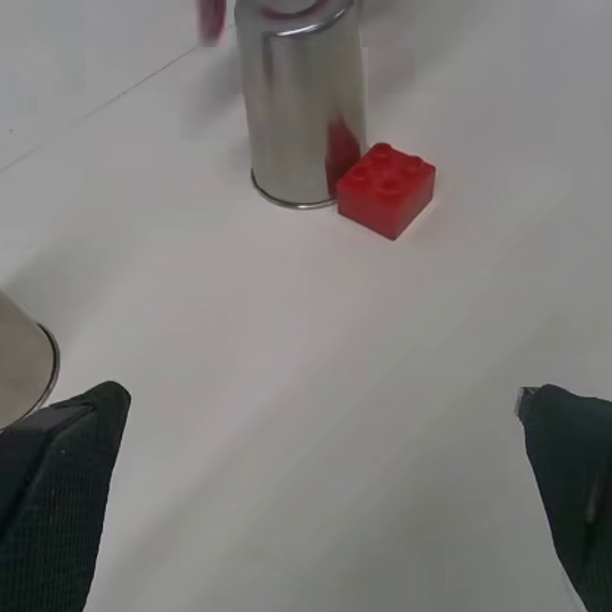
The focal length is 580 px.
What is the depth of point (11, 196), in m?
0.305
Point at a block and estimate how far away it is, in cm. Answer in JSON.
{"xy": [386, 190], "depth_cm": 24.5}
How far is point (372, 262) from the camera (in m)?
0.248
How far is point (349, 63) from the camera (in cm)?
22.6
